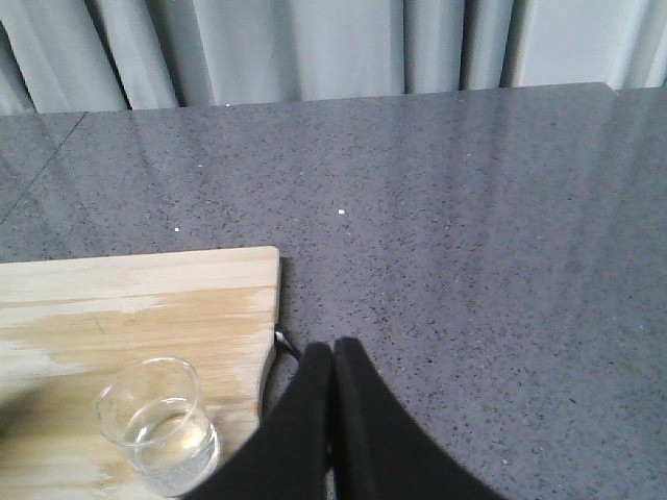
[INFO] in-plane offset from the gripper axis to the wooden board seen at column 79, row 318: left: 18.3 cm and down: 11.3 cm
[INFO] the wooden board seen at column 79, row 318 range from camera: 37.1 cm
